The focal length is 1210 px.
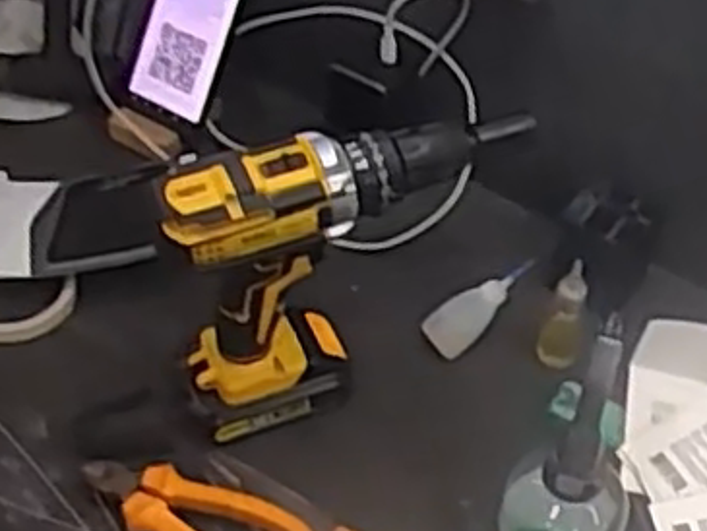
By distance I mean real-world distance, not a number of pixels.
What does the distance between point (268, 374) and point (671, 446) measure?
0.873 feet

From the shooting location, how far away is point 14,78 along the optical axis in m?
0.996

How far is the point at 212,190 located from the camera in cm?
66.9

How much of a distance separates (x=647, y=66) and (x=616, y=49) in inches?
0.94

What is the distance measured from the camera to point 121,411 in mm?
796

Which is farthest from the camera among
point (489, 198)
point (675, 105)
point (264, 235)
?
point (489, 198)

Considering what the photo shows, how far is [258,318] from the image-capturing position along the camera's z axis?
751mm

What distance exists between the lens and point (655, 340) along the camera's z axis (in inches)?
32.15

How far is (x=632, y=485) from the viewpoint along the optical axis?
2.466ft

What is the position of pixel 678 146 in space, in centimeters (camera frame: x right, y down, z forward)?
(21.7, -7.9, 80.3)

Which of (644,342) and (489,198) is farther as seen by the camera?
(489,198)

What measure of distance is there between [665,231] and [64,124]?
0.475 m

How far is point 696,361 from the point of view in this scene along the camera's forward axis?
2.665 ft

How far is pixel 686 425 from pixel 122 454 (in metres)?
0.373

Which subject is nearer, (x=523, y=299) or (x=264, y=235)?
(x=264, y=235)

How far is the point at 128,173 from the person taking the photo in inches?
36.70

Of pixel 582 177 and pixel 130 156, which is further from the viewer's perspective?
pixel 130 156

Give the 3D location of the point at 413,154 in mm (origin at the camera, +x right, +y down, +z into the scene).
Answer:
(36, -65, 720)

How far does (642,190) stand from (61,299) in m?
0.413

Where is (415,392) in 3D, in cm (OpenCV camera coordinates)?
(4.4, 9.0, 85.1)

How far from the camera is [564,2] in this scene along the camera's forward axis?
31.78 inches

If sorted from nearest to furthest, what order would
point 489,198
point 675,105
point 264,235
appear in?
point 264,235
point 675,105
point 489,198

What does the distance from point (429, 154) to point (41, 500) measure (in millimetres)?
325
